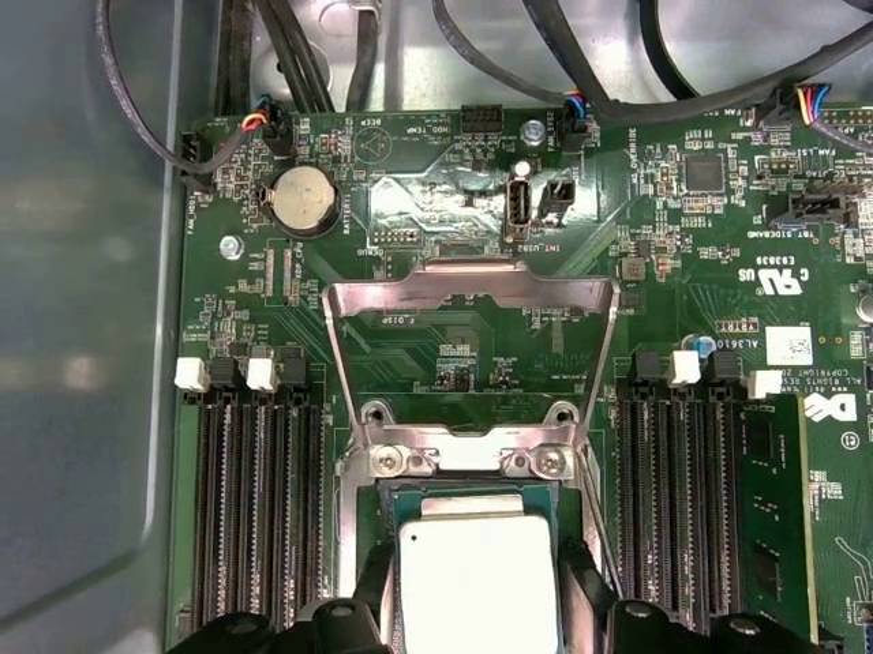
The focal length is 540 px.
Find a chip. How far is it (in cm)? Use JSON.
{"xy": [704, 169], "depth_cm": 16.4}
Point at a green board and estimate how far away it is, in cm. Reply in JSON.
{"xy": [765, 289], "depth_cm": 16.0}
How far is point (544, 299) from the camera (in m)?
0.163
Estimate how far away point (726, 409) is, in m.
0.151
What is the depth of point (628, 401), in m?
0.157
